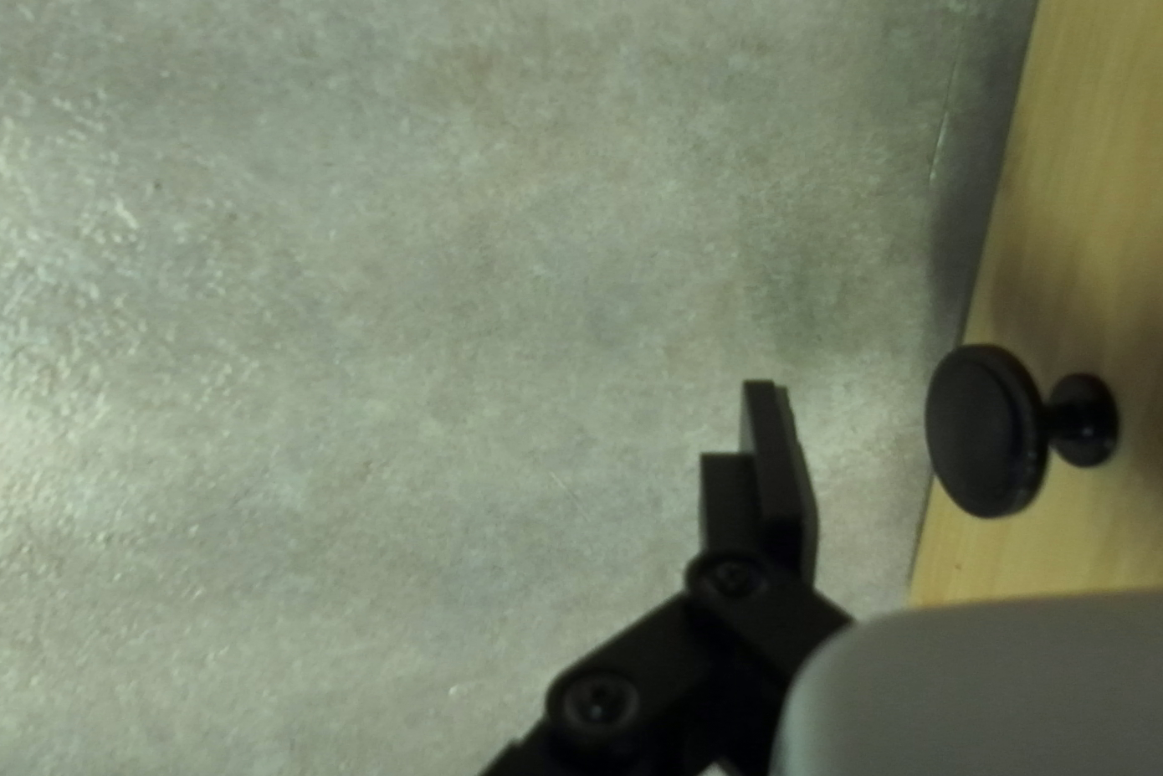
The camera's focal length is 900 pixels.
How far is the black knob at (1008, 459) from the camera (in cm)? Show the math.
Real size: about 2.5 cm
Endpoints: (991, 517), (1033, 380)
Size in pixels = sqrt((1033 - 991)^2 + (517 - 380)^2) = 143 px
Distance = focal length * real size / size in pixels = 900 * 2.5 / 143 = 15.7 cm
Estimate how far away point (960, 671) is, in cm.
7.5
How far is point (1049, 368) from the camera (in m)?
0.171
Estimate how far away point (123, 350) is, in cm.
15.3
